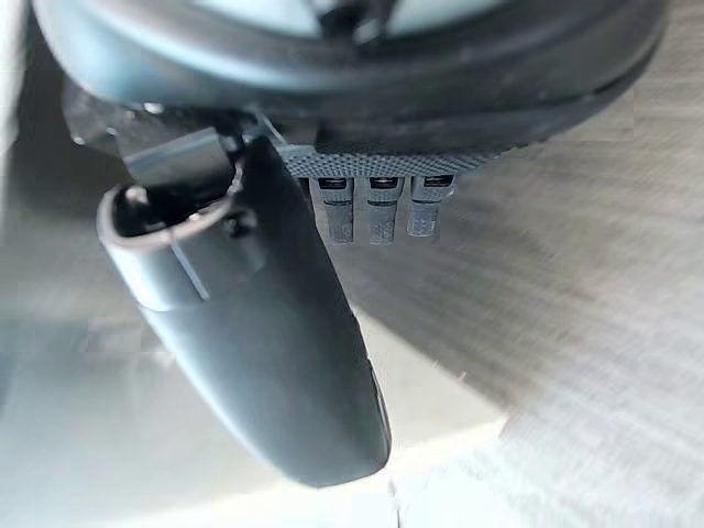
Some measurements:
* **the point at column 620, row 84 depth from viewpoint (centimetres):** 6.7
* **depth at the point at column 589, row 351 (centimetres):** 59.2
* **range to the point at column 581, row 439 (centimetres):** 59.2
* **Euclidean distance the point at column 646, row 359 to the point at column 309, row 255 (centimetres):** 68.5
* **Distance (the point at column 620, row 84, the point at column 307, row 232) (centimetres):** 7.0
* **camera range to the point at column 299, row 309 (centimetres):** 5.9
